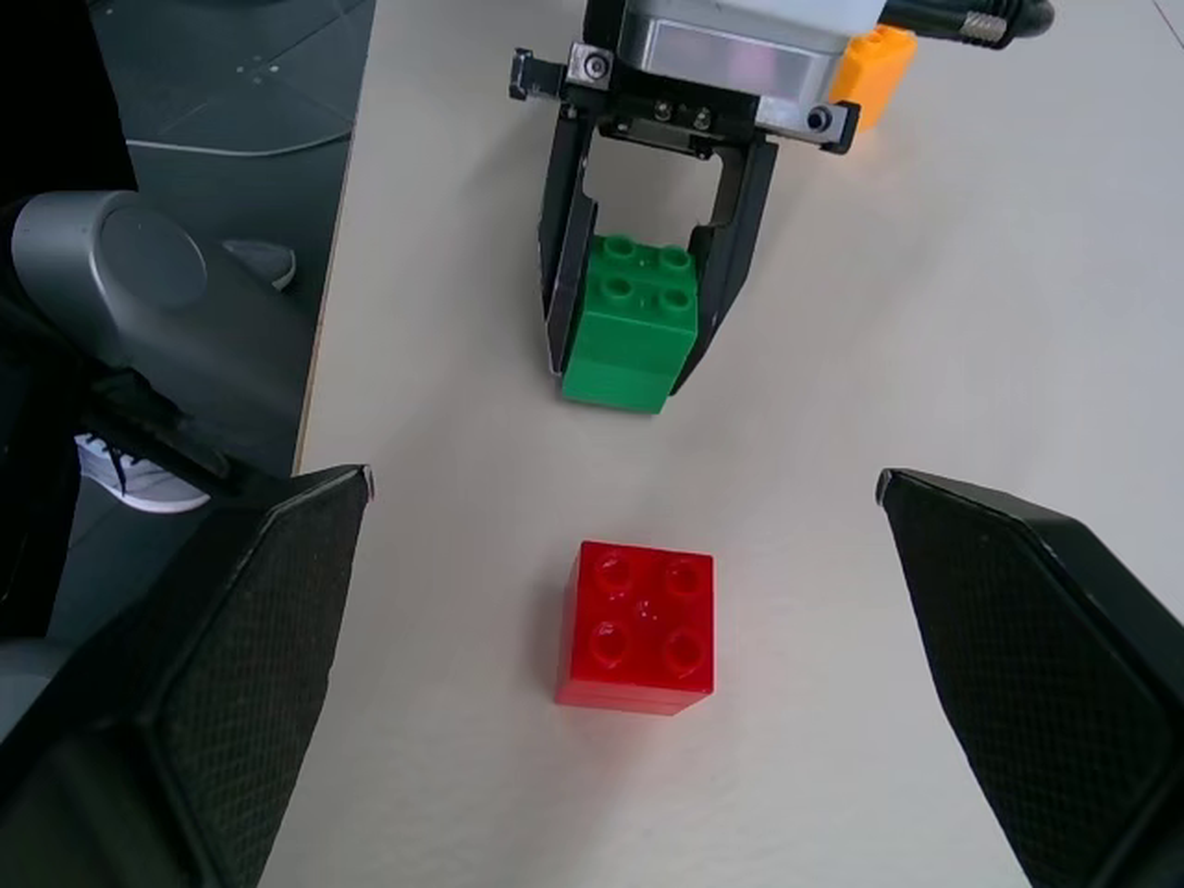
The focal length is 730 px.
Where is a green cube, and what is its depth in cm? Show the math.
Pixel: (639, 315)
Opposite edges: (618, 407), (653, 248)
Apparent span = sqrt((653 - 618)^2 + (407 - 248)^2) = 163 px
Real span: about 4.5 cm
Depth = focal length * real span / apparent span = 730 * 4.5 / 163 = 20.2 cm
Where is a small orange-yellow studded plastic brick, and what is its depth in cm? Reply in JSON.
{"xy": [877, 56], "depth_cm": 26.2}
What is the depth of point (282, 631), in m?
0.071
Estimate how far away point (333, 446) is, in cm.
20.3
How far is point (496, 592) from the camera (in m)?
0.191
